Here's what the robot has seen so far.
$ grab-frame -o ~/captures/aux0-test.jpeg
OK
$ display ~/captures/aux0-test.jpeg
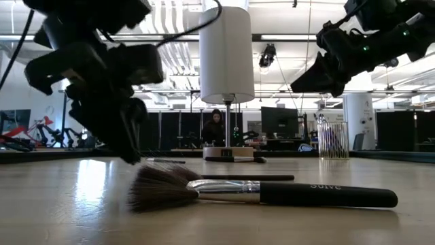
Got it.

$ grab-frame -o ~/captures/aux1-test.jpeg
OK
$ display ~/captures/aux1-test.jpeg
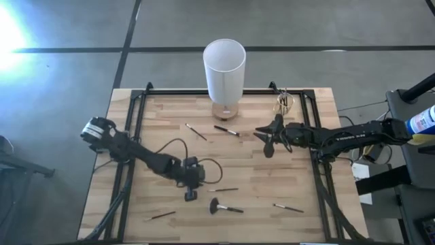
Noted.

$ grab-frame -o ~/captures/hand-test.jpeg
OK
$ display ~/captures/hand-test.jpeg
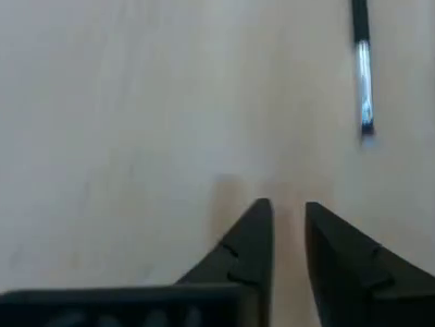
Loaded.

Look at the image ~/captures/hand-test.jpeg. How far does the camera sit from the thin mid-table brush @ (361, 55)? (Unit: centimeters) 13.2
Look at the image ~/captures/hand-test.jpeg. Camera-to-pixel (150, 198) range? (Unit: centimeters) 11.3
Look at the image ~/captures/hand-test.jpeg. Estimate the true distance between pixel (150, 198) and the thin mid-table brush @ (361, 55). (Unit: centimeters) 9.6
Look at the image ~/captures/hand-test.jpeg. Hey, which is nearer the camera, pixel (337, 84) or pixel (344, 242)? pixel (344, 242)
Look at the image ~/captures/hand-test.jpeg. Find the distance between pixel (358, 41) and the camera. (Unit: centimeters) 13.4
